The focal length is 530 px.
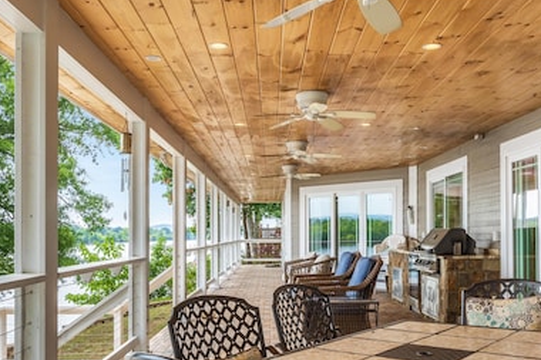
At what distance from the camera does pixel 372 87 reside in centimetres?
503

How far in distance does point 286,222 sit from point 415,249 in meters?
6.74

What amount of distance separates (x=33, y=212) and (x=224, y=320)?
1.20 meters

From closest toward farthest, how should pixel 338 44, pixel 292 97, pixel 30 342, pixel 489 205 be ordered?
1. pixel 30 342
2. pixel 338 44
3. pixel 292 97
4. pixel 489 205

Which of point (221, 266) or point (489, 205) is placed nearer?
point (489, 205)

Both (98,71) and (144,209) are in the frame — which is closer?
(98,71)

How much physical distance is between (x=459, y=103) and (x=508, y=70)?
1176 mm

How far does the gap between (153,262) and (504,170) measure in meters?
8.84

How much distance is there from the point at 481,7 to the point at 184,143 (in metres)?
5.31

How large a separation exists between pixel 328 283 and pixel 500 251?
2.33m

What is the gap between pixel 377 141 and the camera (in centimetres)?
806

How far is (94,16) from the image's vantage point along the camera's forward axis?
3.38 metres

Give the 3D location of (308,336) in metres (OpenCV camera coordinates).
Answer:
(0.21, 0.87, 2.85)

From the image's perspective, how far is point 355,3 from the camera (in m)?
3.15

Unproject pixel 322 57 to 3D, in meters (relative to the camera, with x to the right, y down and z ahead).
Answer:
(0.40, -0.93, 4.14)

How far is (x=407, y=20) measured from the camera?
341cm

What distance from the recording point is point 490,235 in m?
7.21

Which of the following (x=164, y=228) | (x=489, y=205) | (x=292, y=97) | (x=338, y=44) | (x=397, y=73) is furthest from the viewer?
(x=164, y=228)

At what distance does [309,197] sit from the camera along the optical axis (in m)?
13.1

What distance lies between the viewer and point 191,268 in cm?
1432

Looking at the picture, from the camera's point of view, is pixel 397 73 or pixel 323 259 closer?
pixel 397 73

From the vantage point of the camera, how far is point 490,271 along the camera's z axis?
6781 millimetres

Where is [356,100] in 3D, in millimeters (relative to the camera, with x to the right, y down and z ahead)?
(900, -819, 5548)
